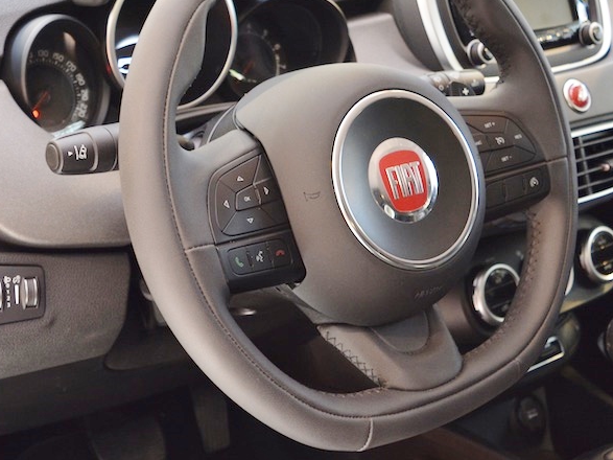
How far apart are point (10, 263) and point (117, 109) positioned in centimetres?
27

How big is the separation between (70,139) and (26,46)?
0.17 m

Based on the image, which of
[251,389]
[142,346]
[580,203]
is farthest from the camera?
[580,203]

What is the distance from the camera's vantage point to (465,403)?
111 centimetres

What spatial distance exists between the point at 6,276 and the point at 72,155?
176mm

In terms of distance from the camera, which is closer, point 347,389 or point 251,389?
point 251,389

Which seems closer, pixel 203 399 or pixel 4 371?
pixel 4 371

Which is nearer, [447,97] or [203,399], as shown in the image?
[447,97]

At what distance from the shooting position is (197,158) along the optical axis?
105cm

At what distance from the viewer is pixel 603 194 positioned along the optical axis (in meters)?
1.81

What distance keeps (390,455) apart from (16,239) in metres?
0.89

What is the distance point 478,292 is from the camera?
1.61 m

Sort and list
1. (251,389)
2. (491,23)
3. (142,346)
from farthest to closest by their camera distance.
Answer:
1. (142,346)
2. (491,23)
3. (251,389)

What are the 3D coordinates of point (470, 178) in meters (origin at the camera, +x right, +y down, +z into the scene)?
(0.17, -0.05, 1.12)

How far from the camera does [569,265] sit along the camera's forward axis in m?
1.23

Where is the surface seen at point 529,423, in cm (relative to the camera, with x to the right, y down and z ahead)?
(41, 35, 197)

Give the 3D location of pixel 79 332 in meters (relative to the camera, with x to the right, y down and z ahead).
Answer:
(-0.28, 0.13, 1.31)

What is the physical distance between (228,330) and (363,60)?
0.81 meters

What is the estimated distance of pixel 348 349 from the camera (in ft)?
3.59

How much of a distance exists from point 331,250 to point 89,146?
331 mm

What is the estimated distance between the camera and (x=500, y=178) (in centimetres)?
121

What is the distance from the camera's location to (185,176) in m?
1.02

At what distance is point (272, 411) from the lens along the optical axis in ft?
3.19
